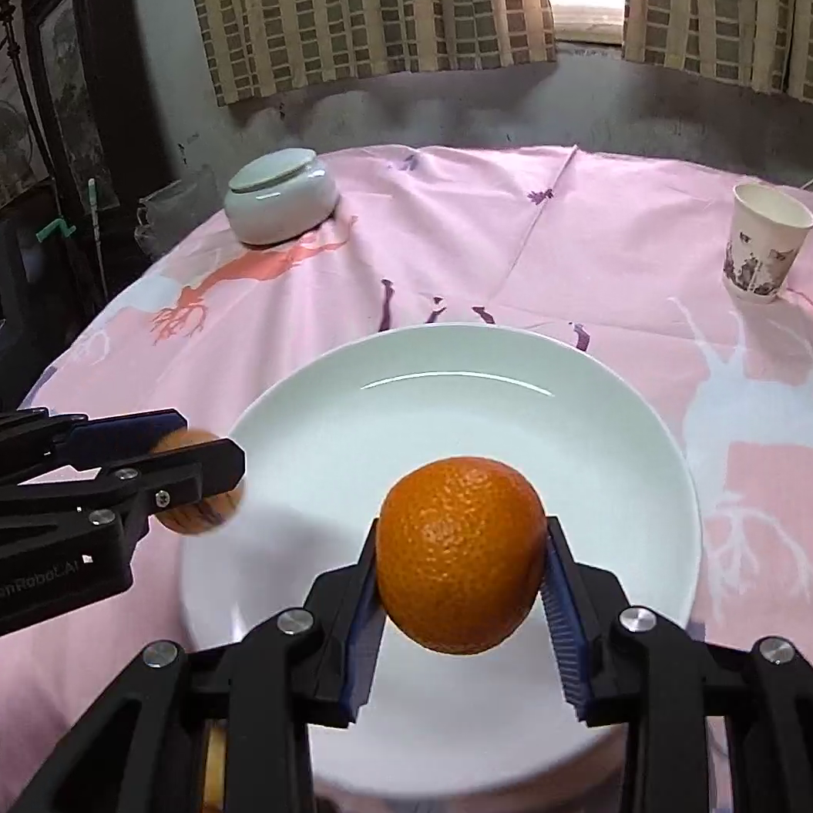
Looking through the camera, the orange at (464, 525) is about 9.7 cm away.
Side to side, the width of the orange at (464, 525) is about 3.8 cm.
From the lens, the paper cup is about 27.5 cm away.
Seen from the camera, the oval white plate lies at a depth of 28.9 cm.
